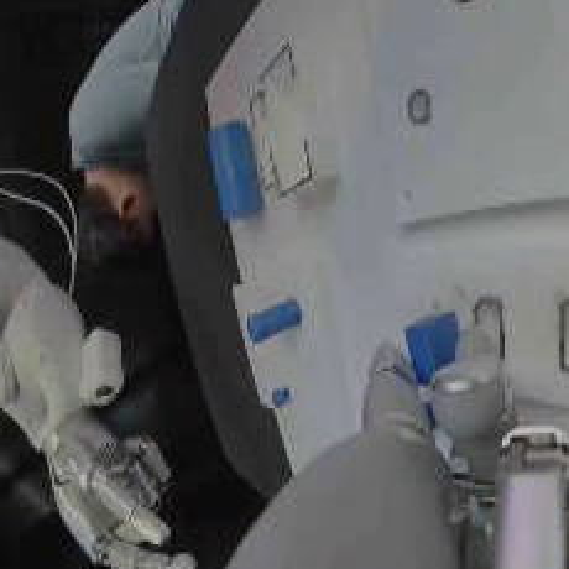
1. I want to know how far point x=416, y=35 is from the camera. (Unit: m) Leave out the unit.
0.132
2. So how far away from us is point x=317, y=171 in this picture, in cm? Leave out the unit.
18.8
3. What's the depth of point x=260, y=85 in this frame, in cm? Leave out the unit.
21.8
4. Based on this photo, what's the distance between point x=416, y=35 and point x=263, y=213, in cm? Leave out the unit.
16.1
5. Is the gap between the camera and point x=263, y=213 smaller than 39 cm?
yes
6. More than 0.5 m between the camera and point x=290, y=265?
no
